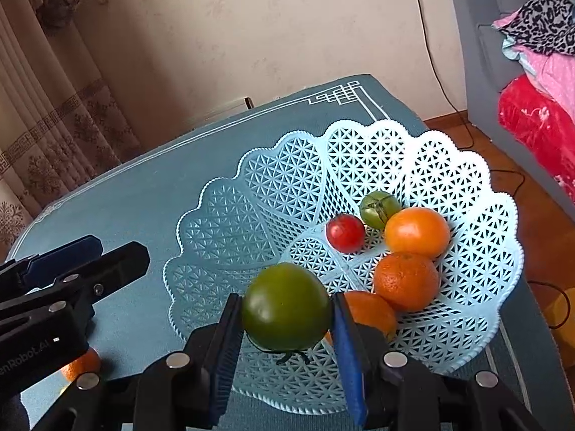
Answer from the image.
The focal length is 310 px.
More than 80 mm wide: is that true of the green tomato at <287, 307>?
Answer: No.
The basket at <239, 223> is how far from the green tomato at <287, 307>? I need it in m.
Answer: 0.143 m.
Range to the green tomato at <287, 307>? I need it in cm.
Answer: 10.1 cm.
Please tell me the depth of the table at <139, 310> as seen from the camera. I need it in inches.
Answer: 9.9 in.
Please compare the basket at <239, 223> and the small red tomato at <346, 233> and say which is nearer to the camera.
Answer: The small red tomato.
